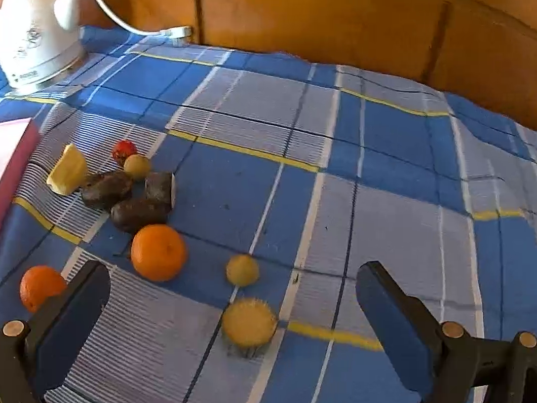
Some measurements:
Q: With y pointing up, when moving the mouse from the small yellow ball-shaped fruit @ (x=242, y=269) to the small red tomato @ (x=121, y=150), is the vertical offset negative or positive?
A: Positive
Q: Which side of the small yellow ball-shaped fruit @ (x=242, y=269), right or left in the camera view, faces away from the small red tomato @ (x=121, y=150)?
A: Right
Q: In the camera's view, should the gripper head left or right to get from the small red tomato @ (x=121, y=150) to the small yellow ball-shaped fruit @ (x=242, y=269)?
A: Right
